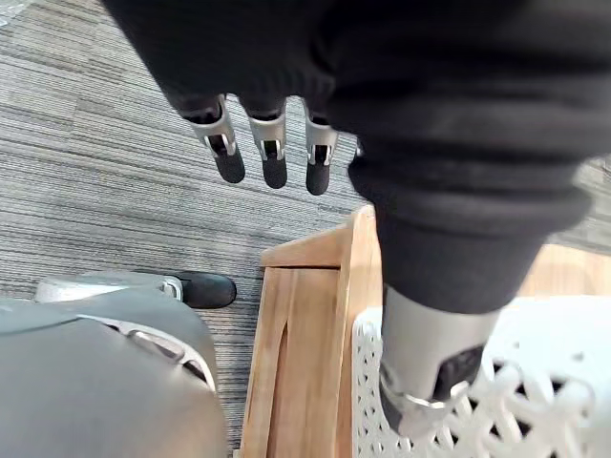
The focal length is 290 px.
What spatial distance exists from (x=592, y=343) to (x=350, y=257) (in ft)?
0.40

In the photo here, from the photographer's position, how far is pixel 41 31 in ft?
1.74

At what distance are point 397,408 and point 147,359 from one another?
0.333ft

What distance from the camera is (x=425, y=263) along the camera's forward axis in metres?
0.06

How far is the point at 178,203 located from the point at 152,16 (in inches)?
22.48

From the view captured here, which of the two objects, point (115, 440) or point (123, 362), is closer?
point (115, 440)

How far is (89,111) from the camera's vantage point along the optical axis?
1.783 ft

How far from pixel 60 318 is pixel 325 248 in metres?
0.19

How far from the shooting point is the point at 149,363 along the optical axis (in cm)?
12.2

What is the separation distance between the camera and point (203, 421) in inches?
4.99

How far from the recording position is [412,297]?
0.07 metres

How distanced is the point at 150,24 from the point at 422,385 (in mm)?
104

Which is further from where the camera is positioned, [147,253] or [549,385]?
[147,253]

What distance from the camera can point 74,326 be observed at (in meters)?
0.11

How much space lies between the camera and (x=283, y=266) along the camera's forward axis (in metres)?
0.45

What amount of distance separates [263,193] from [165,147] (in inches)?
8.15

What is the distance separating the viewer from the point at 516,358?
0.338ft

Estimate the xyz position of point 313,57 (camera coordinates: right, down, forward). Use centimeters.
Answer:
(0.0, -3.4, 5.5)

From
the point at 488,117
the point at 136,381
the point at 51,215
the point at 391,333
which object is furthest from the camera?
the point at 51,215

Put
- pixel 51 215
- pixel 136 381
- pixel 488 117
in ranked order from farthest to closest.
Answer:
pixel 51 215
pixel 136 381
pixel 488 117

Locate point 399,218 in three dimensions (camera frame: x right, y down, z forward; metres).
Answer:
(0.018, -0.004, 0.059)

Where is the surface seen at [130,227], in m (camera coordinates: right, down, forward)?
(-0.344, -0.020, 0.548)
